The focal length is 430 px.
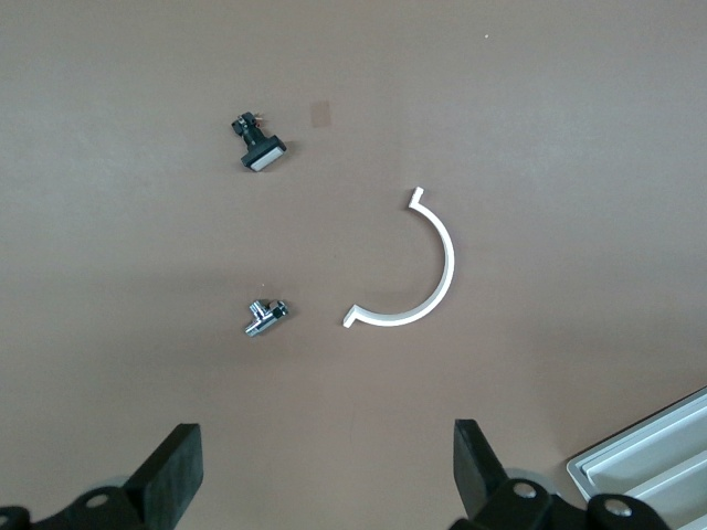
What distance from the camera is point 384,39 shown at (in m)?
0.500

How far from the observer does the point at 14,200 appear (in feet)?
1.760

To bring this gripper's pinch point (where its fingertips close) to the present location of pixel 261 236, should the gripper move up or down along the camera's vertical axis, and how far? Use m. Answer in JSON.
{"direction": "up", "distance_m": 0.104}

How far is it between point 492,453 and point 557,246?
0.471 metres

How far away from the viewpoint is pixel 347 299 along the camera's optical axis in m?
0.552

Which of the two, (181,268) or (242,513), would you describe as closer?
(181,268)

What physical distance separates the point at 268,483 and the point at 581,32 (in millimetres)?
701

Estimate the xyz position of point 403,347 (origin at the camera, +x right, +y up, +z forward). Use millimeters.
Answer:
(61, -101, 561)

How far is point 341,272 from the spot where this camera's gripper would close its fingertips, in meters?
0.386

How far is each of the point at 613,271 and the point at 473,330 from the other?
0.192 m

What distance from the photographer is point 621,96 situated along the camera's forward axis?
506mm

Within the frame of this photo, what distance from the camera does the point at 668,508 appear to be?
0.491m

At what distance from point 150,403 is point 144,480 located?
530 millimetres

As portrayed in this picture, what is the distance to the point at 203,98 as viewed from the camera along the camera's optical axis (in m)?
0.513

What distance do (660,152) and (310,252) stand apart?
0.444 m

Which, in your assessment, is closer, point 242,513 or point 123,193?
point 123,193

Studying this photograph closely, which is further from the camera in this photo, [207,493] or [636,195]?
[207,493]

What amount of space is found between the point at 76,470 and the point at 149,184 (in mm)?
417

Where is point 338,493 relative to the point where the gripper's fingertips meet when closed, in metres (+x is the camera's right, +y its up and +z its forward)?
(-0.015, -0.251, 0.433)

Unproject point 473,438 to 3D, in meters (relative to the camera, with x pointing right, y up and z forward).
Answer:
(0.036, -0.052, 0.132)

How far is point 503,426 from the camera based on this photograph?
57.7 centimetres

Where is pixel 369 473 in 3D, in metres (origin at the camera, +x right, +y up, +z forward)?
(0.017, -0.282, 0.591)

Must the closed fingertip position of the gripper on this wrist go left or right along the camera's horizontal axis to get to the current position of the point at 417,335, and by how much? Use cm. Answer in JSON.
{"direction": "right", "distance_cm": 8.8}

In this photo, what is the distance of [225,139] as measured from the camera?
1.709 feet

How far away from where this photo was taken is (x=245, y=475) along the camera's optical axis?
595mm
